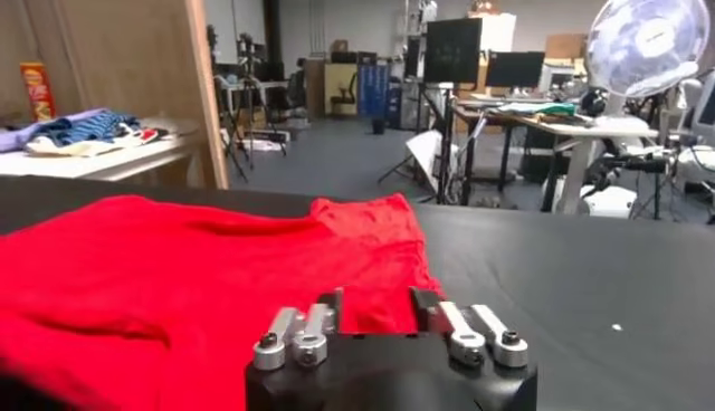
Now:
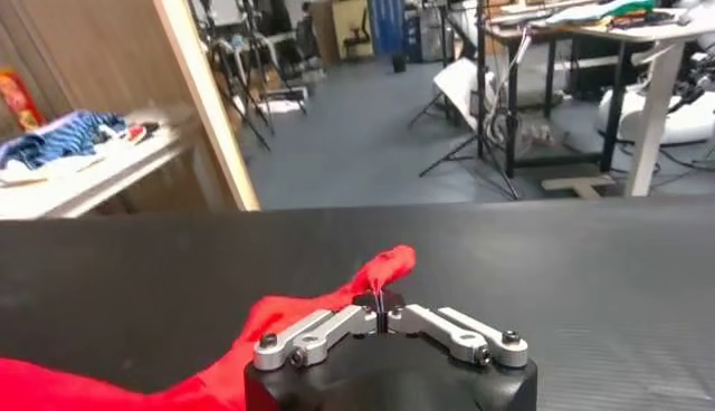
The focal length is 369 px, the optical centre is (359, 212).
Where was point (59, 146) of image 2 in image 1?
[85, 132]
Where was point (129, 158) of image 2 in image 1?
[140, 152]
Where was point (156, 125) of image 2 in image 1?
[166, 131]
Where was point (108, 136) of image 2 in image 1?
[126, 132]
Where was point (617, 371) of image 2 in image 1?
[456, 269]
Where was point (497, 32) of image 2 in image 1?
[461, 112]
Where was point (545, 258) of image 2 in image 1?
[438, 229]
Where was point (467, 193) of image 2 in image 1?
hidden
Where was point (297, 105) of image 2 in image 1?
[279, 146]
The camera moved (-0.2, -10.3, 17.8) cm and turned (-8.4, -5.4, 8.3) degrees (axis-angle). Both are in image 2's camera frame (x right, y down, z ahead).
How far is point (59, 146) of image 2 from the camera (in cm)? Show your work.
Same point in image 1: (85, 132)
Lens distortion: small
Without the rotation = (85, 132) rotated by (8.4, 5.4, -8.3) degrees = (115, 118)
Disparity in x = 115 - 59 = 56 px
Pixels from centre = 115 - 359 = -244 px
Depth = (focal length * move right - pixels from centre * move ahead) / disparity = (369 * (-0.2) - (-244) * 17.8) / 56 = (-73.8 - (-4343.2)) / 56 = 4269.4 / 56 = 76.2 cm
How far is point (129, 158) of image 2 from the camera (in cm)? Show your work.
Same point in image 1: (140, 152)
Lens distortion: small
Without the rotation = (140, 152) rotated by (8.4, 5.4, -8.3) degrees = (169, 129)
Disparity in x = 169 - 129 = 40 px
Pixels from centre = 169 - 359 = -190 px
Depth = (focal length * move right - pixels from centre * move ahead) / disparity = (369 * (-0.2) - (-190) * 17.8) / 40 = (-73.8 - (-3382)) / 40 = 3308.2 / 40 = 82.7 cm
